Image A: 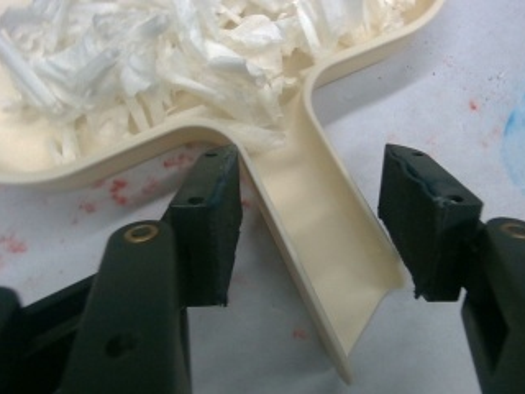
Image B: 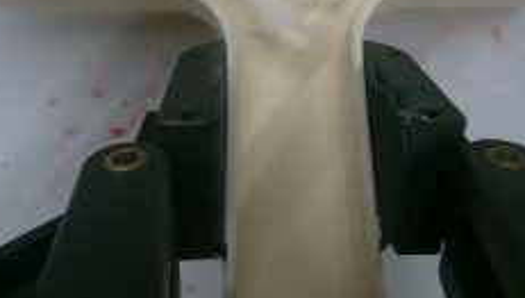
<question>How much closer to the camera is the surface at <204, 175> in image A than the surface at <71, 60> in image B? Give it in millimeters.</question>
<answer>38 mm</answer>
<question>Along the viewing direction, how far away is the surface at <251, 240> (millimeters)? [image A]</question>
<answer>117 mm</answer>
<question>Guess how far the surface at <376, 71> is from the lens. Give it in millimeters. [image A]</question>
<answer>131 mm</answer>
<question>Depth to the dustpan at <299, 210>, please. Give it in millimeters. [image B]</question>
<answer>97 mm</answer>
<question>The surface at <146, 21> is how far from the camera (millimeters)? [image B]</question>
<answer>125 mm</answer>
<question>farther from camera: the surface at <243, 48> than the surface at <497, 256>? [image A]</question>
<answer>Yes</answer>
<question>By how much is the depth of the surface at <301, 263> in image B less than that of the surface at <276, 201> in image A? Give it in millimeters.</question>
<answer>23 mm</answer>
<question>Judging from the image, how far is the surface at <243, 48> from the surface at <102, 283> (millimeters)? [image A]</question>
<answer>84 mm</answer>
